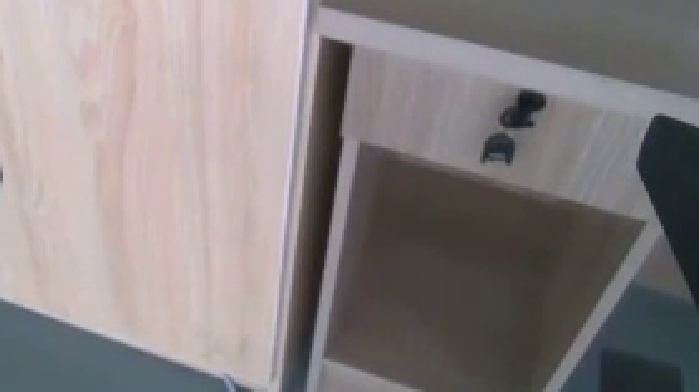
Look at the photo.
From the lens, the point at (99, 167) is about seventy-nine centimetres away.
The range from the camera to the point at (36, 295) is one hundred centimetres.
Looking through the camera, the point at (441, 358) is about one hundred three centimetres away.
